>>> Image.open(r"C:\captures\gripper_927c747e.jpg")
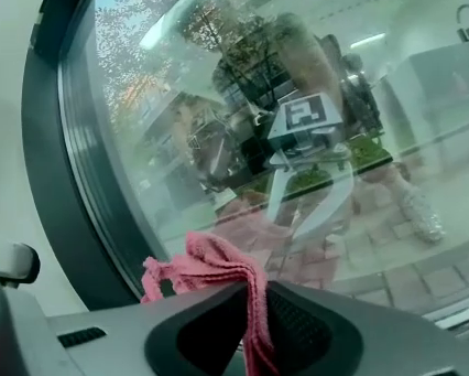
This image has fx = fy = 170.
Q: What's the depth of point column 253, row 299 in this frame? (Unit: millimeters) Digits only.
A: 92
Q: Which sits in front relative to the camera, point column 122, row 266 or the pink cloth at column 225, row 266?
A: pink cloth at column 225, row 266
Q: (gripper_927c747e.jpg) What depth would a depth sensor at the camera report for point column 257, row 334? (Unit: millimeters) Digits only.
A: 87
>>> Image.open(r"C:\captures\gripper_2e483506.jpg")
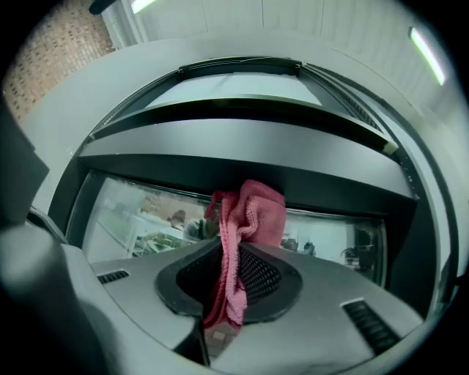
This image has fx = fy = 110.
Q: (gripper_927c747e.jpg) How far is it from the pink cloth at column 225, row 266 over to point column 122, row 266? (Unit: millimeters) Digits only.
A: 327
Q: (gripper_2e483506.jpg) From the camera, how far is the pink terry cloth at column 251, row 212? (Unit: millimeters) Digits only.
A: 100
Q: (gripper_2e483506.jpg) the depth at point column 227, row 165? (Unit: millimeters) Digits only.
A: 81
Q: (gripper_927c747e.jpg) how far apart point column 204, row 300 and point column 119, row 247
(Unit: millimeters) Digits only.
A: 345
